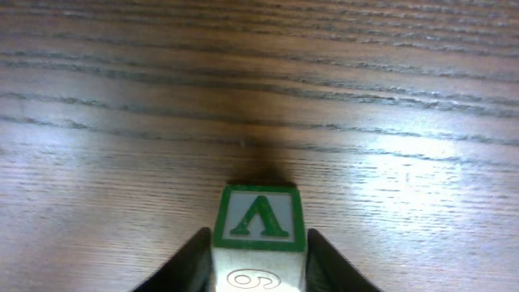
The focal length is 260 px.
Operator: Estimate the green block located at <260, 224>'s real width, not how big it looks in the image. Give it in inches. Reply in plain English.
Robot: 1.1 inches
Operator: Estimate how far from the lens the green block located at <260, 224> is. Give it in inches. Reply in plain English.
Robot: Roughly 3.3 inches.
